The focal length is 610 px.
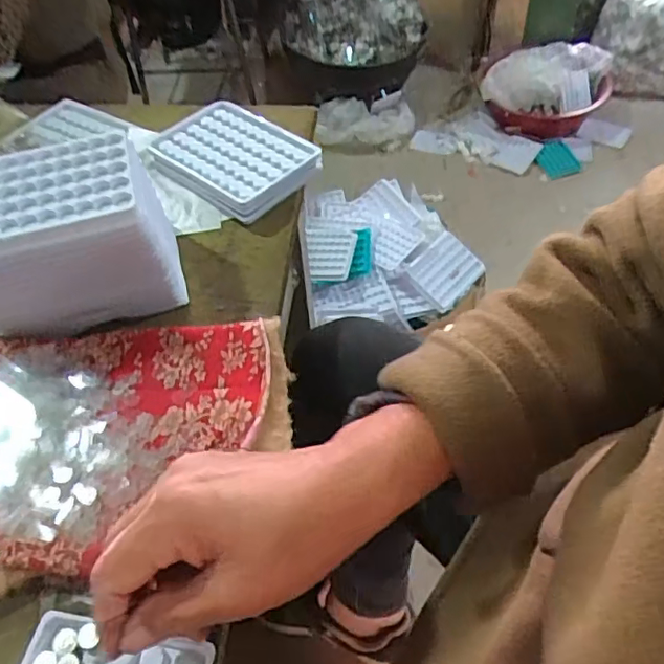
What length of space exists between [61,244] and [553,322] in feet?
0.941

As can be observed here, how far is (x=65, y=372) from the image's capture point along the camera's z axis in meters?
0.393

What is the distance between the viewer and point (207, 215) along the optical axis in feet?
1.640

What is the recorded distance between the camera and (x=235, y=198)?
0.490 meters

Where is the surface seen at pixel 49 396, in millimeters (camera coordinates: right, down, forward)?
(-176, 40, 381)

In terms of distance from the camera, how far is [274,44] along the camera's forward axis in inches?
65.13

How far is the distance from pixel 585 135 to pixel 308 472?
5.578 feet

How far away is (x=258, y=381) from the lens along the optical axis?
0.390 m

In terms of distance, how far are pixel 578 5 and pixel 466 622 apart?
200.9cm

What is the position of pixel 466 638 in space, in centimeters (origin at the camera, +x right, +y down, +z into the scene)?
(8.9, 20.3, 40.5)

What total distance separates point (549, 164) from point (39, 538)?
1.622m

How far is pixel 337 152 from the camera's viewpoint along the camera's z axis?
5.676ft

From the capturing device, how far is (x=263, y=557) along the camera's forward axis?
0.248 meters

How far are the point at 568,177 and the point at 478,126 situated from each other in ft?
0.963

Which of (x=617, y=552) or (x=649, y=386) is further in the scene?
(x=649, y=386)

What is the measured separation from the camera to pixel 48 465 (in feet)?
1.160

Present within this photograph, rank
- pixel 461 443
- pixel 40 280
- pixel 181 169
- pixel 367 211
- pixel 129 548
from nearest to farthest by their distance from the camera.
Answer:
pixel 129 548
pixel 461 443
pixel 40 280
pixel 181 169
pixel 367 211

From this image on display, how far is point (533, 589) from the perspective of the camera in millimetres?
363

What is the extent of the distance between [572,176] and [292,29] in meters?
0.844

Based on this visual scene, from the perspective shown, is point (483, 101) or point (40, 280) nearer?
point (40, 280)

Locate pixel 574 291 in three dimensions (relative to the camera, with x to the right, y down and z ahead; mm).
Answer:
(118, -20, 297)

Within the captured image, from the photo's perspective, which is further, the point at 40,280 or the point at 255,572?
the point at 40,280

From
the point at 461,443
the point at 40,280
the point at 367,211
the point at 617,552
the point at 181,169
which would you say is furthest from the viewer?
the point at 367,211
